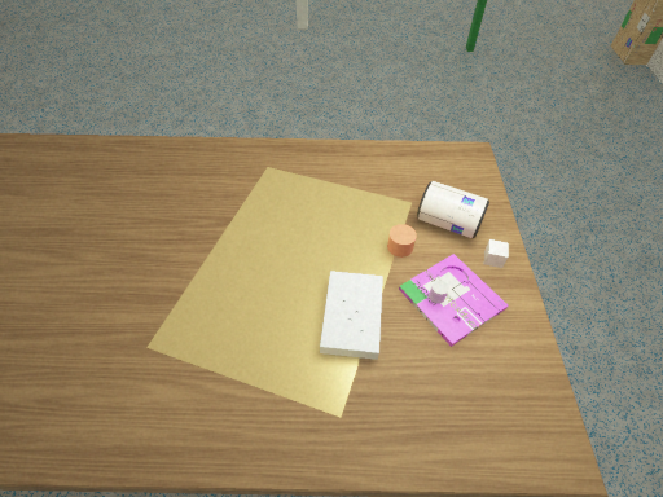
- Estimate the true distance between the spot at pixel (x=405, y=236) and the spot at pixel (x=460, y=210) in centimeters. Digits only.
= 10
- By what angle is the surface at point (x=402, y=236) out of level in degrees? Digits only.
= 1
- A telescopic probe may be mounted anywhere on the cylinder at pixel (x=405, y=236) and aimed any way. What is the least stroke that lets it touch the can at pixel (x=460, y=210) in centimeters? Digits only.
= 4
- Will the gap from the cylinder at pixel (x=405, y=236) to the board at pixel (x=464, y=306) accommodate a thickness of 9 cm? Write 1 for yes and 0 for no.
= 0
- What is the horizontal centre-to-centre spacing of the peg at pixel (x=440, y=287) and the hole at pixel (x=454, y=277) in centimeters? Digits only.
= 5
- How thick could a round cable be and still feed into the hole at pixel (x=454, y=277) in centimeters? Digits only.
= 5
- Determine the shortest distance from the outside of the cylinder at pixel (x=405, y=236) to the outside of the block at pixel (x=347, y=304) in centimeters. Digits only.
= 7
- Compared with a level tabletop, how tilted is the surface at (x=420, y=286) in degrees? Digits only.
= 0
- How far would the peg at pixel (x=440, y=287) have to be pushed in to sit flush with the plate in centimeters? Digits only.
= 3
